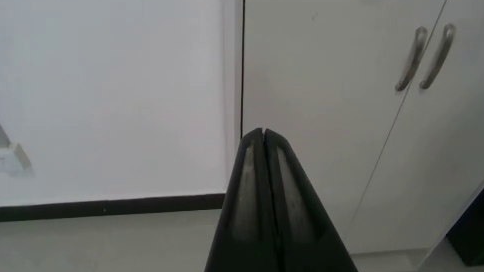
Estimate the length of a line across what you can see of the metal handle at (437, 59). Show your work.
True size ~ 9.3 cm
Opposite edges: (425, 88), (452, 25)
Size in the image = sqrt((452 - 425)**2 + (88 - 25)**2) = 69 px
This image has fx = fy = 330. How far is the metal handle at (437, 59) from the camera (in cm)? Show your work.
Distance = focal length * true size / size in the image = 330 * 9.3 / 69 = 44.5 cm
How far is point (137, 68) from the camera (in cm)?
76.0
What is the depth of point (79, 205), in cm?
103.3
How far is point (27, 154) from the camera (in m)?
0.894
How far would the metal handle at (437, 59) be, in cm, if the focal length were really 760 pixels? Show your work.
Distance = focal length * true size / size in the image = 760 * 9.3 / 69 = 102.4 cm
